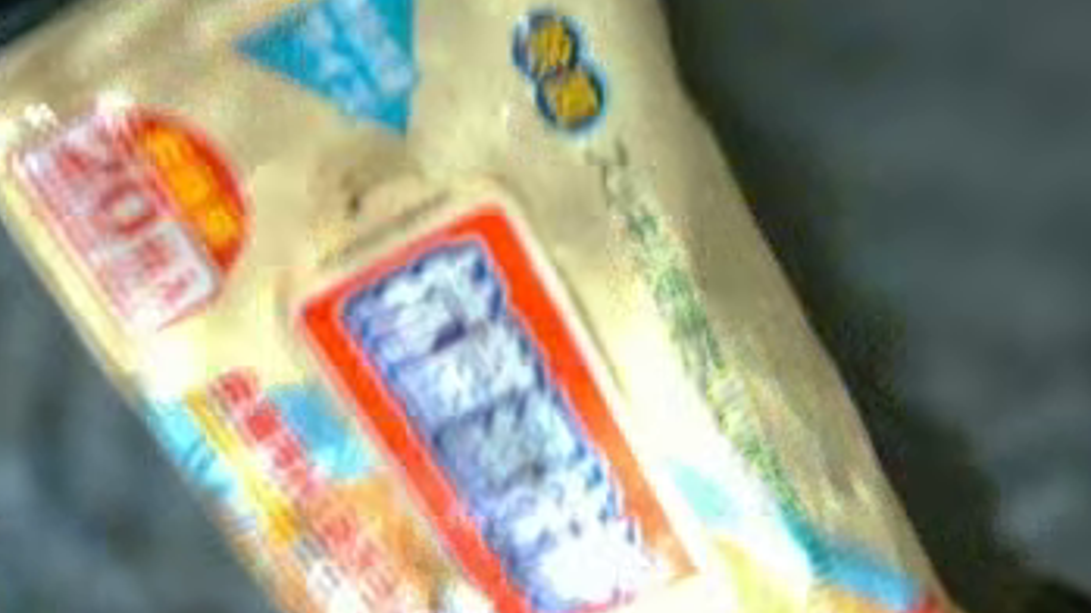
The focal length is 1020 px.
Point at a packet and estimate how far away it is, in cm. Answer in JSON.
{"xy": [351, 167], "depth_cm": 17.3}
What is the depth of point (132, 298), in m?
0.183
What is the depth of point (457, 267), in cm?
17.7
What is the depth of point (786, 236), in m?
0.209
